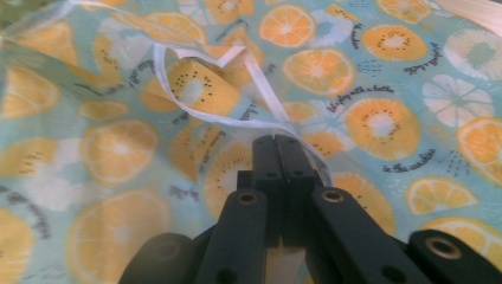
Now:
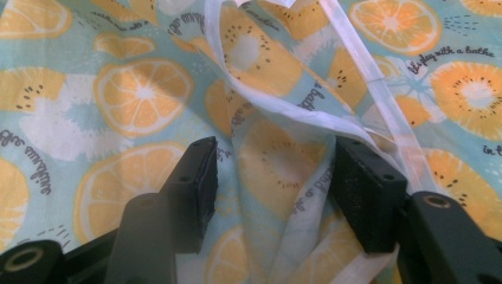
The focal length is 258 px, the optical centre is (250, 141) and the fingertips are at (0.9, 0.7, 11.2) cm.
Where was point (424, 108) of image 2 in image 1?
[338, 140]
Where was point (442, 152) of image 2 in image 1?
[350, 174]
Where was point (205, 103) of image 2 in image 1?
[168, 154]
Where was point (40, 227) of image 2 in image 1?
[41, 265]
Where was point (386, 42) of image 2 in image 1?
[311, 87]
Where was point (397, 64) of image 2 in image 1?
[318, 106]
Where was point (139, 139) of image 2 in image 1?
[116, 187]
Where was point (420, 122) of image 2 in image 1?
[335, 151]
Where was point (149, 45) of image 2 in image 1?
[123, 108]
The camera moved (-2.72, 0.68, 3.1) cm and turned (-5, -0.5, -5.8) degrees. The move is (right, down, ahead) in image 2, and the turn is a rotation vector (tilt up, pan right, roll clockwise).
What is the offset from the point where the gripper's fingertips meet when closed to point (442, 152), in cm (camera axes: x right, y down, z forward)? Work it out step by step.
Match in image 1: (350, 174)
Lens distortion: small
Corrected for the turn = (350, 174) rotated by (5, 0.5, 5.8) degrees = (349, 161)
Disparity in x = 349 − 442 = -93 px
Pixels from centre = 349 − 250 = 99 px
Depth = (focal length × move right − pixels from centre × move ahead) / disparity = (258 × (-2.72) − 99 × 3.1) / (-93) = (-701.76 − 306.9) / (-93) = -1008.66 / (-93) = 10.8 cm
Right of the camera = (x − centre x) × depth / focal length = (442 − 250) × 10.8 / 258 = 8.0 cm
Down from the camera = (y − centre y) × depth / focal length = (152 − 141) × 10.8 / 258 = 0.5 cm
From the fingertips = (right, down, depth) − fingertips = (8.0, 0.5, 10.8) − (0.9, 0.7, 11.2) = (7.1, -0.2, -0.4) cm
Between the fingers? no
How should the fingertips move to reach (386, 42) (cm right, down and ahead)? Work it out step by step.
Match in image 1: (311, 87)
Lens distortion: small
Corrected for the turn = (311, 87) rotated by (5, 0.5, 5.8) degrees = (321, 70)
Disparity in x = 321 − 386 = -65 px
Pixels from centre = 321 − 250 = 71 px
Depth = (focal length × move right − pixels from centre × move ahead) / disparity = (258 × (-2.72) − 71 × 3.1) / (-65) = (-701.76 − 220.1) / (-65) = -921.86 / (-65) = 14.2 cm
Right of the camera = (x − centre x) × depth / focal length = (386 − 250) × 14.2 / 258 = 7.5 cm
Down from the camera = (y − centre y) × depth / focal length = (42 − 141) × 14.2 / 258 = -5.4 cm
From the fingertips = (right, down, depth) − fingertips = (7.5, -5.4, 14.2) − (0.9, 0.7, 11.2) = (6.6, -6.1, 3.0) cm
Between the fingers? no
